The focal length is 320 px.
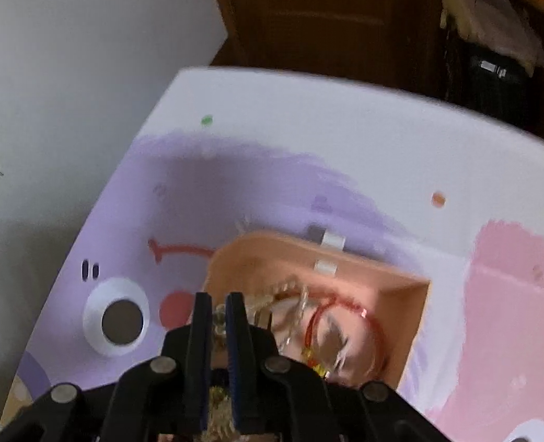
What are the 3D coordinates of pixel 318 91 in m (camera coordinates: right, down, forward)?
(0.051, -0.131, 0.306)

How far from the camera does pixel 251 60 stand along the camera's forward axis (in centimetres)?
144.2

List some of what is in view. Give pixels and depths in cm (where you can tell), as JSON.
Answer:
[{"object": "red bracelet", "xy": [352, 318]}, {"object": "pink jewelry box", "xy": [409, 308], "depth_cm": 18.7}]

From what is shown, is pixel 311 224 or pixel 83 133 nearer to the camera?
pixel 311 224

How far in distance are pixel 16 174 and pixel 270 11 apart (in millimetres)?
1173

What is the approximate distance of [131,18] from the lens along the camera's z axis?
2.447 ft

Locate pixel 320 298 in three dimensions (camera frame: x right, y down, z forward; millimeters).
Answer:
(35, 54, 218)

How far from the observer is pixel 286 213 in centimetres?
25.4

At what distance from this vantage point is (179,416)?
0.07 metres

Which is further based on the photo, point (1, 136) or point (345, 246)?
point (1, 136)

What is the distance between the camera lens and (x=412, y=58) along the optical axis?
3.805ft

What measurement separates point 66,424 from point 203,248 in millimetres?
202

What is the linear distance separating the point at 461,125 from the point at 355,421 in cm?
30.2

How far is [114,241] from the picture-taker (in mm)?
261

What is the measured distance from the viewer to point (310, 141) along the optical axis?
28.1 cm

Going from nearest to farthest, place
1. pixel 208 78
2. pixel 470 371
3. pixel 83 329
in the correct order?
pixel 470 371 < pixel 83 329 < pixel 208 78

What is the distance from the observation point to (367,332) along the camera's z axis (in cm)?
20.4

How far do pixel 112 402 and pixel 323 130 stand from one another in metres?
0.27
